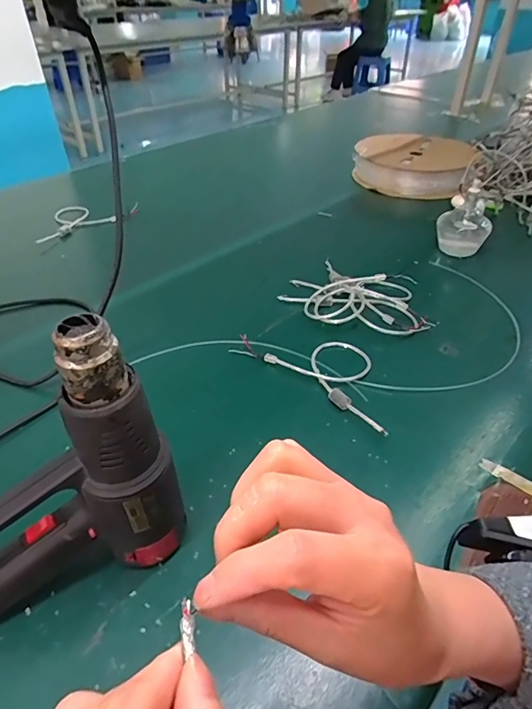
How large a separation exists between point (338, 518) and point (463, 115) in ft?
5.951

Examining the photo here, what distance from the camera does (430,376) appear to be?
0.554 meters

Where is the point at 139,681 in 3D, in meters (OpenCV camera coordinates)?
(-0.037, 0.095, 0.132)

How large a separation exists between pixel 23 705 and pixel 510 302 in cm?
73.1

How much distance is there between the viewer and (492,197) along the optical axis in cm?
100.6

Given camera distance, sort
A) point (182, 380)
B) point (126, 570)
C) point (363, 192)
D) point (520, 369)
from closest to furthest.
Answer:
point (126, 570) < point (520, 369) < point (182, 380) < point (363, 192)

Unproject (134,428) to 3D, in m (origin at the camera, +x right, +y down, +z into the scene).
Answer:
(-0.088, 0.050, 0.304)

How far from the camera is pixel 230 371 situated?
2.025ft

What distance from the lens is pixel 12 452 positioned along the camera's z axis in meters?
0.468

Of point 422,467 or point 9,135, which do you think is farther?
point 9,135

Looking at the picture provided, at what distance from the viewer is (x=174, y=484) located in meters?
0.383

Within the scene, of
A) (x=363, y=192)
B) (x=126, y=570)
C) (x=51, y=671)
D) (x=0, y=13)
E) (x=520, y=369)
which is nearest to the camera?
(x=51, y=671)

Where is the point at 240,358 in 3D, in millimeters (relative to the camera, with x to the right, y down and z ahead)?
(-34, 5, 604)

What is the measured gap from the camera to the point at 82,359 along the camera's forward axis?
267 millimetres

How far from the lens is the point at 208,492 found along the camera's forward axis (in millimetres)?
440

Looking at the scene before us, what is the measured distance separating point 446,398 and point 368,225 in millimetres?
524

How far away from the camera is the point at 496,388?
1.780ft

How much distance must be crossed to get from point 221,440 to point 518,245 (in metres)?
0.648

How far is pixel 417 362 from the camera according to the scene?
1.888 ft

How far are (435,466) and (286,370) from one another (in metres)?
0.209

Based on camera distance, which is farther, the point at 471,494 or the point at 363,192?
the point at 363,192

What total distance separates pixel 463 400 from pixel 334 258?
0.549 m

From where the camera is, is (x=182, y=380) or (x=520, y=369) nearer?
(x=520, y=369)
